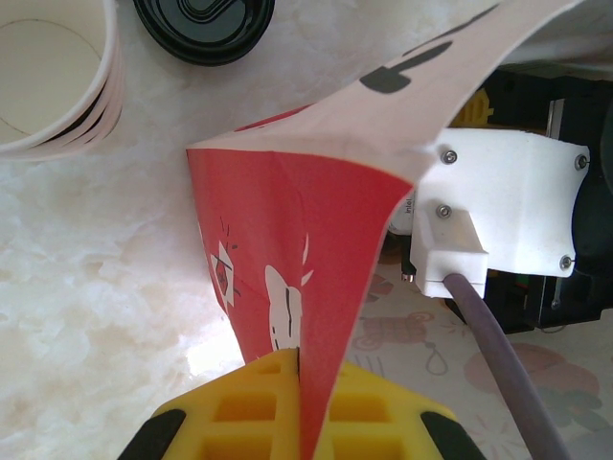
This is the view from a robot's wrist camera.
- Depth difference? the point at x=110, y=187 vs. the point at x=420, y=416.
A: 5.6 inches
B: 7.9 inches
- B
- Please determine how far apart the point at x=420, y=416 and the point at x=38, y=281 are.
A: 23.4 inches
B: 49.9 inches
C: 11.0 inches
- C
- How far would I have to move to get from the point at x=226, y=392 to the point at x=484, y=66 in a straight line?
A: 0.7 inches
B: 2.9 inches
C: 1.4 inches
D: 0.3 inches
- B
- What's the range from the camera to the point at x=484, y=66?
A: 1.6 inches
B: 0.7 inches
C: 1.1 inches
D: 2.5 inches
- D
- Ranking the point at x=226, y=392 and the point at x=38, y=281 by distance from the camera, which comes out farther?
A: the point at x=226, y=392
B: the point at x=38, y=281
- B
- Please identify which of the point at x=99, y=216 and the point at x=356, y=142 is nearest the camera.
A: the point at x=356, y=142
B: the point at x=99, y=216
- A
- Calculate the distance from the point at x=110, y=187 to the point at x=356, y=142.
A: 9.8 inches
B: 4.9 inches
- A
